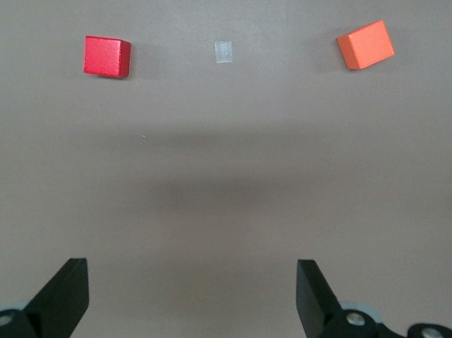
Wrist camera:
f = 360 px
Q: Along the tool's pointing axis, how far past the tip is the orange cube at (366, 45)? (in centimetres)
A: 31.4 centimetres
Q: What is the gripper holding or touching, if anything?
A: The gripper is not holding or touching anything.
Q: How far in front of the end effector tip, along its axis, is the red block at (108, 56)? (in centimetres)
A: 32.1 centimetres
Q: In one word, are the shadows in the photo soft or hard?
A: Soft
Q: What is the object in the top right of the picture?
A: An orange block
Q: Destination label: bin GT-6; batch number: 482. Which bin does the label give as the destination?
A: The label gives bin GT-6 as the destination.
